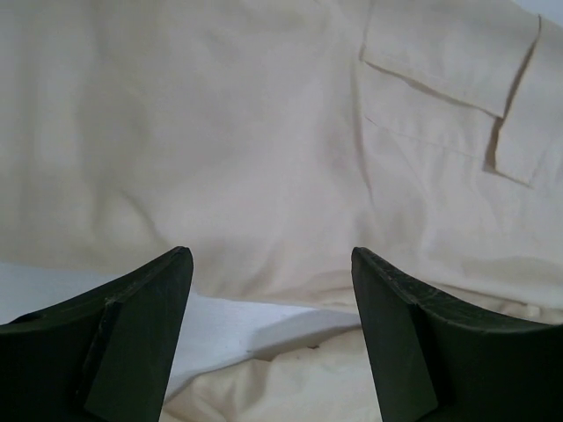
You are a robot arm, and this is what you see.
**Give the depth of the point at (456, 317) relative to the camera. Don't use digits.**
Seven centimetres.

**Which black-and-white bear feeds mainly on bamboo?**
The giant panda

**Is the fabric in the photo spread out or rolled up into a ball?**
Spread out

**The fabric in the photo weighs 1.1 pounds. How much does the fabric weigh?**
1.1 pounds

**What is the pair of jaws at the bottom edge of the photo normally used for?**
They are used for grasping and holding objects.

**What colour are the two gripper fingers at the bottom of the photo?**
Black

